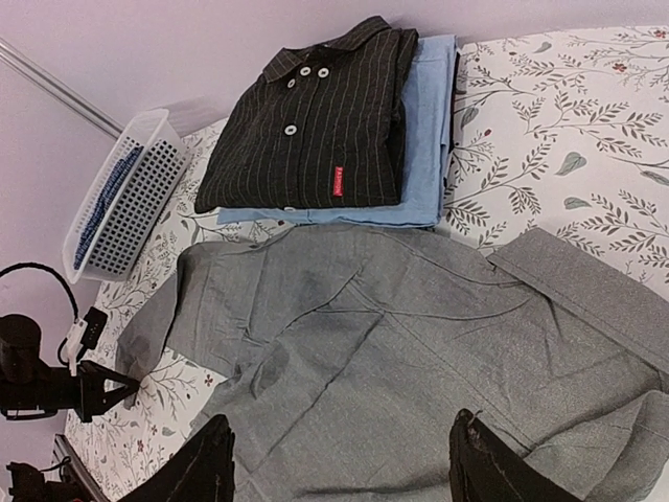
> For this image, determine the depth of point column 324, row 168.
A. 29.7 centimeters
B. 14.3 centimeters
A. 29.7 centimeters
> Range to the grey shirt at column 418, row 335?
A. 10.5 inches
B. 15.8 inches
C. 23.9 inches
A. 10.5 inches
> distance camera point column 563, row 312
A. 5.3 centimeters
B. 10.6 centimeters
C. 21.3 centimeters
C. 21.3 centimeters
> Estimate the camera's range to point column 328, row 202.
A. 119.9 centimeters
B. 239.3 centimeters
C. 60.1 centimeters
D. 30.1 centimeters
D. 30.1 centimeters
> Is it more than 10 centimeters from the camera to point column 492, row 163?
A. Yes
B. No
A. Yes
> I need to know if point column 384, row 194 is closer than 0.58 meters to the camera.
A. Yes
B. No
A. Yes
